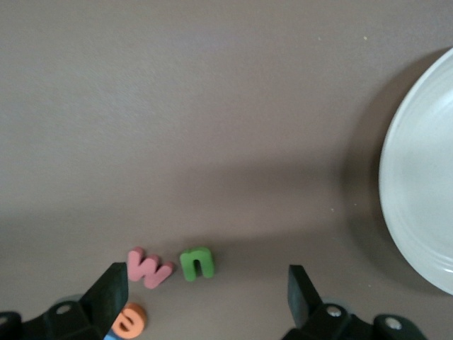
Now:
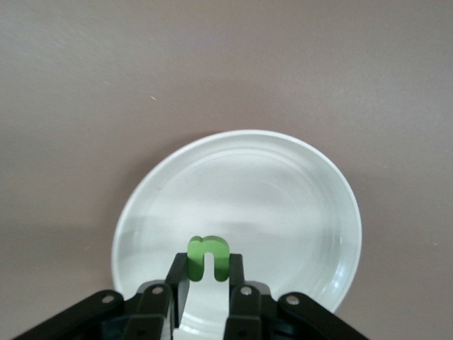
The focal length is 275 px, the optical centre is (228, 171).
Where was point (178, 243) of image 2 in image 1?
[426, 180]
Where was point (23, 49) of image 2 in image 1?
[241, 35]
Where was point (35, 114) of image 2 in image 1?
[262, 91]
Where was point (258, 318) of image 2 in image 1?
on the gripper
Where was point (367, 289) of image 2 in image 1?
out of view
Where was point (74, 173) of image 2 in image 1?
[307, 138]
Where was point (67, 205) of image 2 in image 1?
[306, 171]
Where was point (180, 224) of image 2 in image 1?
[424, 158]
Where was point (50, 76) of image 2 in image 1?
[267, 51]
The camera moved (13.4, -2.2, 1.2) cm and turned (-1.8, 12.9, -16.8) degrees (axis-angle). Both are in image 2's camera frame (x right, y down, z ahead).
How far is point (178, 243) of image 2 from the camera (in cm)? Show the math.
In image 1: (426, 180)
Lens distortion: small
Corrected for the turn = (426, 180) rotated by (1.8, -12.9, 16.8) degrees = (336, 213)
Parallax in x = 336 - 178 = 158 px
Pixels from centre = 336 - 228 = 108 px
Depth = (focal length * move right - pixels from centre * move ahead) / parallax = (275 * 13.4 - 108 * 1.2) / 158 = (3685 - 129.6) / 158 = 3555.4 / 158 = 22.5 cm
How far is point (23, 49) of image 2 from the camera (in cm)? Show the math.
In image 1: (241, 35)
Lens distortion: small
Corrected for the turn = (241, 35) rotated by (1.8, -12.9, 16.8) degrees = (220, 25)
Parallax in x = 220 - 23 = 197 px
Pixels from centre = 220 - 228 = -8 px
Depth = (focal length * move right - pixels from centre * move ahead) / parallax = (275 * 13.4 - (-8) * 1.2) / 197 = (3685 - (-9.6)) / 197 = 3694.6 / 197 = 18.8 cm
